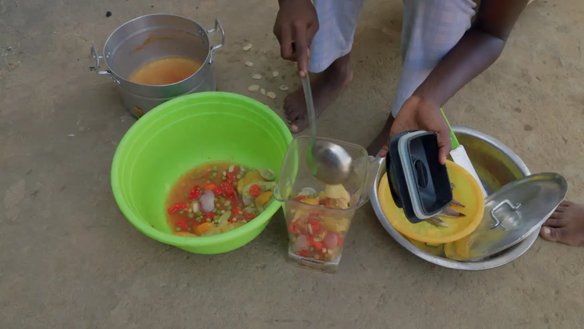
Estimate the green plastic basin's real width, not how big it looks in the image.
390 mm
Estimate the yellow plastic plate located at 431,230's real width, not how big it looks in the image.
196 mm
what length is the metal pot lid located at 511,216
269 mm
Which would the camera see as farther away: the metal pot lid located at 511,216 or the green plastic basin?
The green plastic basin
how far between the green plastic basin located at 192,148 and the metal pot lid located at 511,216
701 mm
